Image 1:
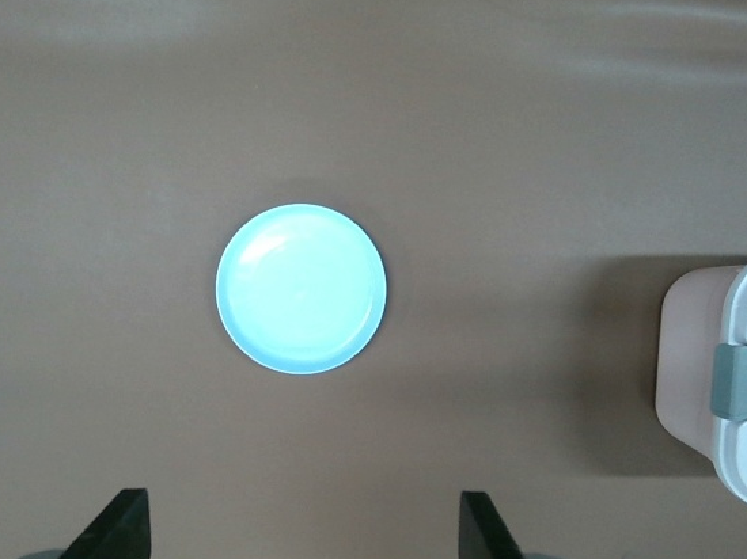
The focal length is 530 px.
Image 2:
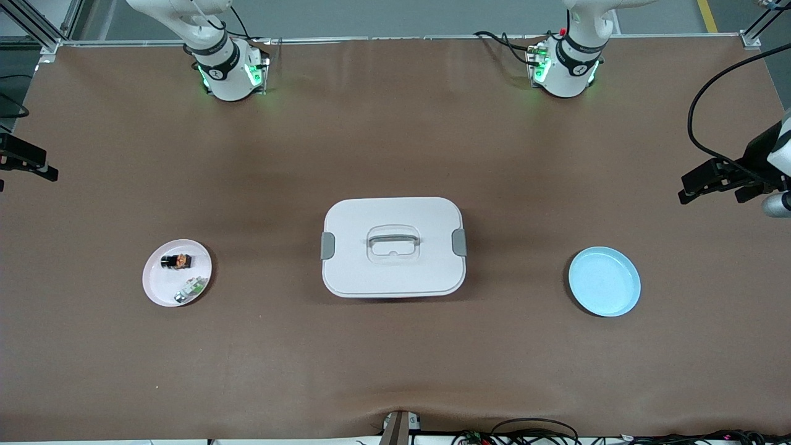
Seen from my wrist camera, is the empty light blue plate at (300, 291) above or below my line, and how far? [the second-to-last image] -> up: 5.9cm
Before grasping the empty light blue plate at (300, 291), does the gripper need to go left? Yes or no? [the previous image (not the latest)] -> yes
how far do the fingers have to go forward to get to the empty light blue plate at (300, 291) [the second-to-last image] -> 42.6cm
